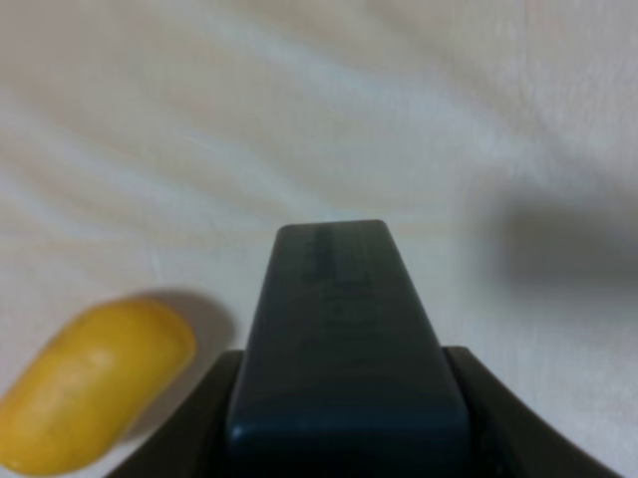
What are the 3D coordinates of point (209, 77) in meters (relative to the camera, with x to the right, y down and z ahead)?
(-0.054, -0.085, 0.308)

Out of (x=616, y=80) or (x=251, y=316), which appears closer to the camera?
(x=616, y=80)

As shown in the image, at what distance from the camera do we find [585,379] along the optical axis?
10.6 cm

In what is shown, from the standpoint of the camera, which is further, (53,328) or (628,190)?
(53,328)

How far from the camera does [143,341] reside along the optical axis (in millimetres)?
299

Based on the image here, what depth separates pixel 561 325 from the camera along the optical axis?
0.325 m

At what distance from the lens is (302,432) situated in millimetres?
86

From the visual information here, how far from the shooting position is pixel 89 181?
0.324 meters

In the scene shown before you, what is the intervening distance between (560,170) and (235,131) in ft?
0.549

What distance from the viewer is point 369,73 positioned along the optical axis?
302 mm

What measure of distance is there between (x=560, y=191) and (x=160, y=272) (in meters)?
0.216

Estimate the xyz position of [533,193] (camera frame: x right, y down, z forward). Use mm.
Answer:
(112, -25, 310)

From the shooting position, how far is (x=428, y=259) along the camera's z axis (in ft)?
1.055

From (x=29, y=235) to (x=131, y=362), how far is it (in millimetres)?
100

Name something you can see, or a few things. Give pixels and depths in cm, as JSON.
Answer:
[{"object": "bottle", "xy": [344, 340], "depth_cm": 10.6}]

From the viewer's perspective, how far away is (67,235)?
33.1 centimetres

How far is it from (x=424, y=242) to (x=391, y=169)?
43 mm
